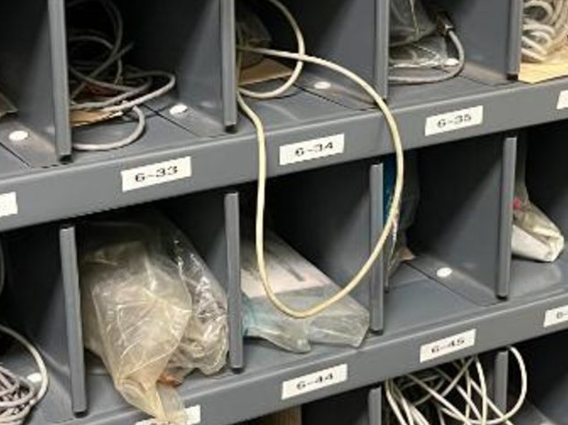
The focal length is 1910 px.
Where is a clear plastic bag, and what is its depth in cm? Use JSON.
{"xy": [150, 309], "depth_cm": 113.3}
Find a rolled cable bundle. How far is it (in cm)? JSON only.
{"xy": [261, 141], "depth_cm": 111.9}
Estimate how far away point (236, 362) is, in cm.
116.2
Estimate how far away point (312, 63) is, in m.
1.226
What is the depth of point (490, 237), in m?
1.267
